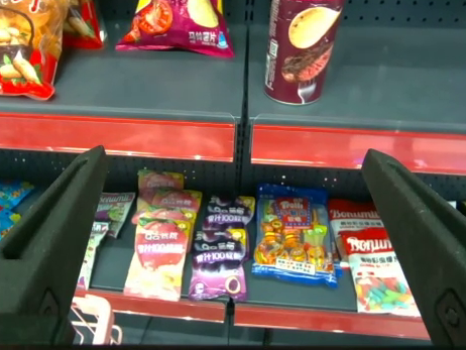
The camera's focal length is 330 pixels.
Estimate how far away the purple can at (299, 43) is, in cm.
32.5
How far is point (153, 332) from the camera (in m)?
0.93
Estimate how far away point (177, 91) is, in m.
0.38
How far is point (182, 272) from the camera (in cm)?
63.9
